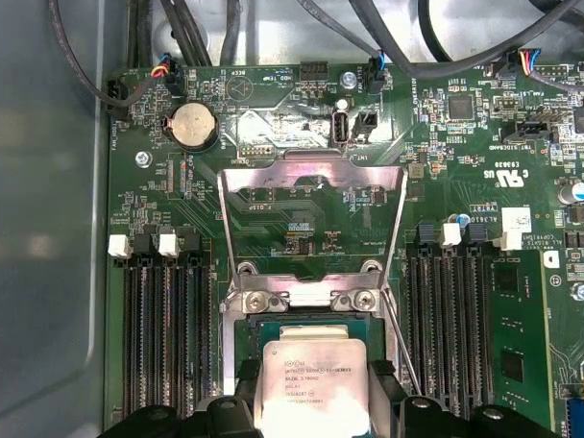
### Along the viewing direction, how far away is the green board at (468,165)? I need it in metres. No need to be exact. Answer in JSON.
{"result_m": 0.17}

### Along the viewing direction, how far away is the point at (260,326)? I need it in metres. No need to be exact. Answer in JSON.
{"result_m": 0.16}

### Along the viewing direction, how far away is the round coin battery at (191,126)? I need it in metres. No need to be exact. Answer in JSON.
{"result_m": 0.17}

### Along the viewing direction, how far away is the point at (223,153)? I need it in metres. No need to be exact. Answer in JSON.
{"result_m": 0.17}

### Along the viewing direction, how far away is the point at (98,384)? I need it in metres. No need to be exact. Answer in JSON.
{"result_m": 0.16}

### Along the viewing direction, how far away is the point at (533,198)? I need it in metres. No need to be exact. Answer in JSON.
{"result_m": 0.17}

